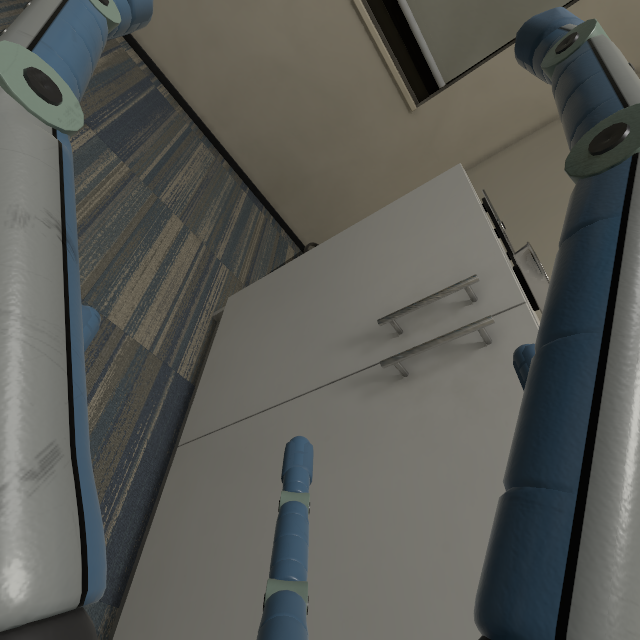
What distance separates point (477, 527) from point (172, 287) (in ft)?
3.306

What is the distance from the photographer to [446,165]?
179.6cm

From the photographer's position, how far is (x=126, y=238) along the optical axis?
1156mm

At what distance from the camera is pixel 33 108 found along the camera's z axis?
60 mm

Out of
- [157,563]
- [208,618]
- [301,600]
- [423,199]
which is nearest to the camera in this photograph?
[301,600]

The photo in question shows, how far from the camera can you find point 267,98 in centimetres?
166.5

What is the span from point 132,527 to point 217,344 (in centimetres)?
44.5

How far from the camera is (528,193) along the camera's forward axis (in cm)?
146.8

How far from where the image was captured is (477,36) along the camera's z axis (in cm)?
149.1

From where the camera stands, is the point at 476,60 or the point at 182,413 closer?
the point at 182,413

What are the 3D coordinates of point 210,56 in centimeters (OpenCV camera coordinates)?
(-39.4, -94.8, 158.2)

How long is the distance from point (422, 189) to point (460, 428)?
0.641 m

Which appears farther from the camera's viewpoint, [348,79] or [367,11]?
[348,79]

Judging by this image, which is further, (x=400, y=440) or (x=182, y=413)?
(x=182, y=413)

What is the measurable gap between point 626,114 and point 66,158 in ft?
0.267

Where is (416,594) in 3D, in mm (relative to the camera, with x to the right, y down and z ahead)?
(99, 281, 451)

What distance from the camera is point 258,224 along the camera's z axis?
1.833m

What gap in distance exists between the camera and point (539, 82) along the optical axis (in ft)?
5.186

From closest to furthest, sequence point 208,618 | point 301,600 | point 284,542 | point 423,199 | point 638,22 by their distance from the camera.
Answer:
point 301,600 < point 284,542 < point 208,618 < point 423,199 < point 638,22

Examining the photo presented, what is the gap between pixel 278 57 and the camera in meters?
1.573

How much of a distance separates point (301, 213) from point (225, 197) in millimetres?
397

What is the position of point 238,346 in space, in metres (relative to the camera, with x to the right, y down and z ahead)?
(-0.194, 0.063, 1.045)

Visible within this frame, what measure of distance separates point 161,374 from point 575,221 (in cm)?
109.8
